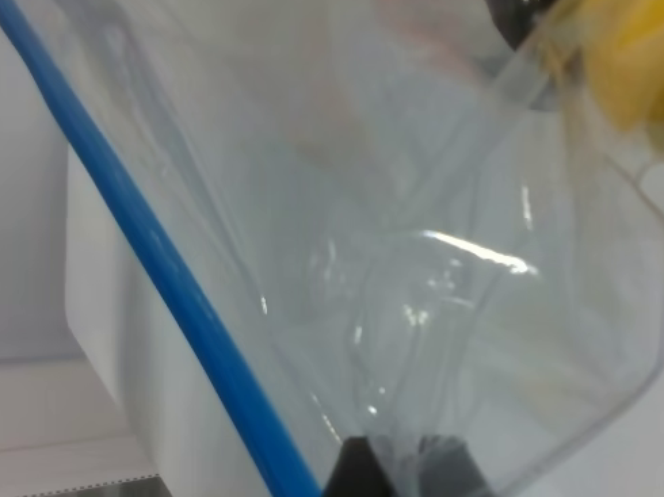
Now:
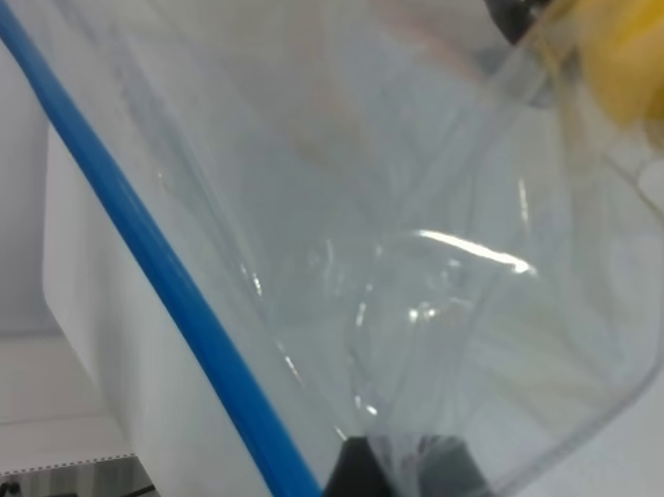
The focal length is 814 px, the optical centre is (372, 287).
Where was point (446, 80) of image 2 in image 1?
[455, 96]
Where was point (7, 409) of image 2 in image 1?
[32, 432]
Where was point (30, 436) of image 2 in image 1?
[55, 458]
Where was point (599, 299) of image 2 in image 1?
[614, 310]
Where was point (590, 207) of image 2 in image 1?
[602, 218]
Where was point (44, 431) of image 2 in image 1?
[69, 452]
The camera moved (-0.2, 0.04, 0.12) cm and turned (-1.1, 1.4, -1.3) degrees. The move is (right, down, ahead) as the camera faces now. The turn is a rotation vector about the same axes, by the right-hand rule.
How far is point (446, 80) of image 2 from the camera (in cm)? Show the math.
Same point in image 1: (455, 96)
Lens distortion: small
With the camera's turn undone = (455, 96) rotated by (1.1, -1.4, 1.3) degrees = (440, 82)
Disparity in x = 440 - 446 = -6 px, too small to triangulate
Estimated depth ≈ 28.7 cm
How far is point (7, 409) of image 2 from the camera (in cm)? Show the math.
Same point in image 1: (32, 432)
Lens distortion: small
With the camera's turn undone = (32, 432) rotated by (1.1, -1.4, 1.3) degrees = (6, 409)
Disparity in x = 6 - 7 = -1 px, too small to triangulate
Estimated depth ≈ 162.1 cm
